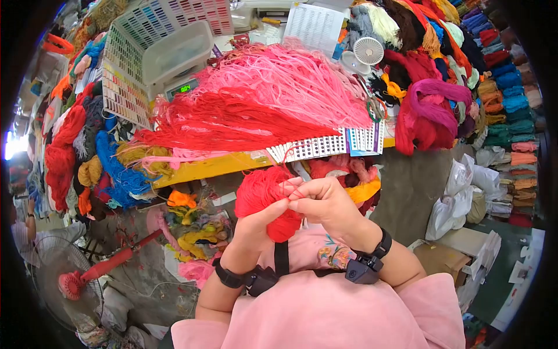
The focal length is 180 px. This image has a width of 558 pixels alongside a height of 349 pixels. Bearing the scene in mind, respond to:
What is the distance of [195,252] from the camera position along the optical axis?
1.03 meters

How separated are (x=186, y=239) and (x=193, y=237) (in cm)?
6.4

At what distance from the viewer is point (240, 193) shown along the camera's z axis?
247 millimetres

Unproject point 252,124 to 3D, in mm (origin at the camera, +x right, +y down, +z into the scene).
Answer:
(-86, -161, 551)

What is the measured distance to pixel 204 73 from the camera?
1.681 feet

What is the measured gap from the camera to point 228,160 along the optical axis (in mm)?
599

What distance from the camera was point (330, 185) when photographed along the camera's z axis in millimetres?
224

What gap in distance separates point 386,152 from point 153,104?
64.36 inches

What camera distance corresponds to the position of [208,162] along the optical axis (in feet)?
1.93

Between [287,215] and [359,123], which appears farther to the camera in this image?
[359,123]

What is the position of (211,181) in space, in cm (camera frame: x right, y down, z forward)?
(-46.0, 4.6, 114.8)

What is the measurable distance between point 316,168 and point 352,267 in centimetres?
91.9

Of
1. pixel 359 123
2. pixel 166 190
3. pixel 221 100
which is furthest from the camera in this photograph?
pixel 166 190

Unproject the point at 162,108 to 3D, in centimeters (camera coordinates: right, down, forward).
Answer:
(-43.2, -24.5, 52.5)

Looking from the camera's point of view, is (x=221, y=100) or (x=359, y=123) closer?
(x=221, y=100)

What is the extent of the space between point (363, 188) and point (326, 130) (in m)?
0.49

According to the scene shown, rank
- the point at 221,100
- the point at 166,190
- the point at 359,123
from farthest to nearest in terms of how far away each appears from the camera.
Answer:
the point at 166,190 > the point at 359,123 > the point at 221,100

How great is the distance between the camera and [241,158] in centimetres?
60.7

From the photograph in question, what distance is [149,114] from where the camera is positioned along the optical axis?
52.3 centimetres

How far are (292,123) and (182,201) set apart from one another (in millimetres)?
632

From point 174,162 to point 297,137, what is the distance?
0.44 meters

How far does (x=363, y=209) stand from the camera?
0.98 metres

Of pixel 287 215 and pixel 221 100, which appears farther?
pixel 221 100
